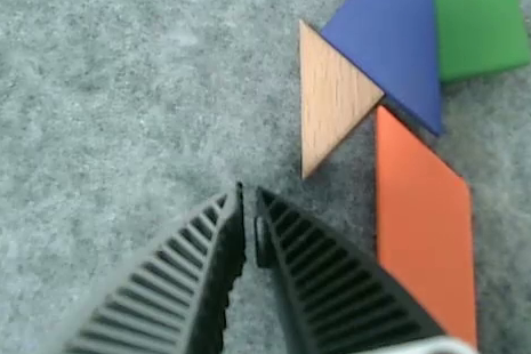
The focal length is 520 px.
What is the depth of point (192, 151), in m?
0.142
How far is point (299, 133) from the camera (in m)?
0.144
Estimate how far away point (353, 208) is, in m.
0.141
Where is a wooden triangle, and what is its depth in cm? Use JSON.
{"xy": [332, 95], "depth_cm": 13.5}
